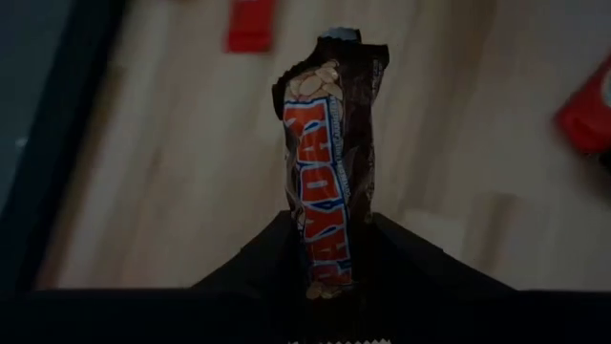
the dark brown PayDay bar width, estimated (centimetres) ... 2.5
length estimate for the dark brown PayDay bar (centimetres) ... 7.0
